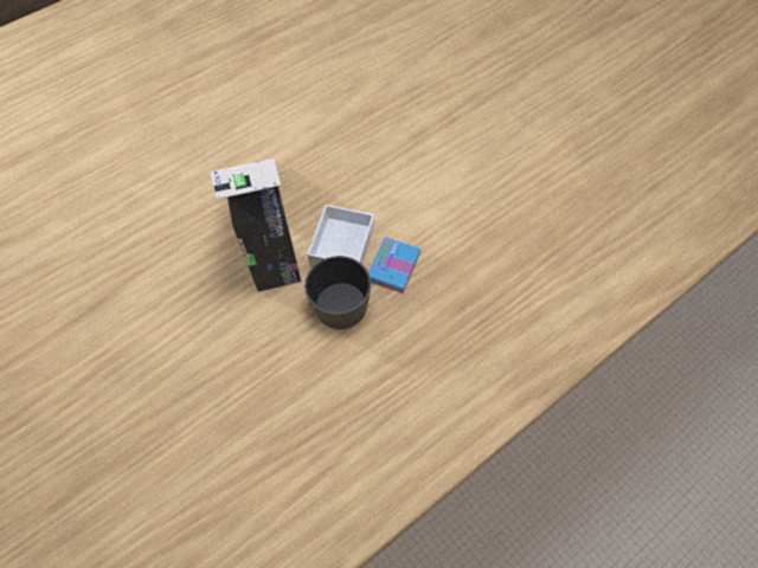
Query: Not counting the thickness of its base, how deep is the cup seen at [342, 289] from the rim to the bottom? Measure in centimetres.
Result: 4.8 cm
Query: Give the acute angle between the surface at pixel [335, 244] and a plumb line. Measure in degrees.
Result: 90°
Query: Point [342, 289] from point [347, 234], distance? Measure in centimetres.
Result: 7.4 cm
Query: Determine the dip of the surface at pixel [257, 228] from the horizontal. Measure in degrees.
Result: 90°
